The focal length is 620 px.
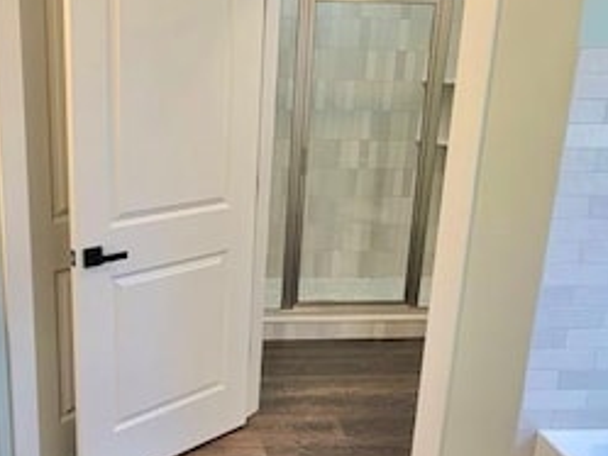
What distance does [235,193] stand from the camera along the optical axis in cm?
227

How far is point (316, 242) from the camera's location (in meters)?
3.60

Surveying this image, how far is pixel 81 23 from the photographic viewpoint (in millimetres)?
1665

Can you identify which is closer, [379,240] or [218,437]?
[218,437]

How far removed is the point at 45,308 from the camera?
198 centimetres

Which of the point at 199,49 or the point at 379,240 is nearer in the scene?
the point at 199,49

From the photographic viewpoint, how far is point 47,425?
2105mm

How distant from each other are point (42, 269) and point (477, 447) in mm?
1461

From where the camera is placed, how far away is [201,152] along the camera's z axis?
82.6 inches

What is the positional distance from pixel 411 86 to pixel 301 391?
172cm

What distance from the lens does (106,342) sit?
1989 millimetres

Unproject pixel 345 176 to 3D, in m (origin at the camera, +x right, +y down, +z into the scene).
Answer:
(0.20, -0.29, 3.55)

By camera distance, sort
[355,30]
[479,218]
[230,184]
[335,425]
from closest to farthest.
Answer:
[479,218] < [230,184] < [335,425] < [355,30]

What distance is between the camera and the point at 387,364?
3.39 m

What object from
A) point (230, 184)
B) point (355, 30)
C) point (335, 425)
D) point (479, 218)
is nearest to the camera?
point (479, 218)

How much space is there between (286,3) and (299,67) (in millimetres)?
328

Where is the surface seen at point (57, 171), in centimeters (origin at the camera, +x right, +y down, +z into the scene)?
(-80, -18, 190)

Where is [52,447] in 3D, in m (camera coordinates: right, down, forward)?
(-0.91, 0.79, 2.14)

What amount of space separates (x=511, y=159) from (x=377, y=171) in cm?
183

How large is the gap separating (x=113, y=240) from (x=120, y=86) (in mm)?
483

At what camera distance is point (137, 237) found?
1977 millimetres

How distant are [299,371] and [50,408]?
4.60ft

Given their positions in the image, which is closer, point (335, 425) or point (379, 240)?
point (335, 425)
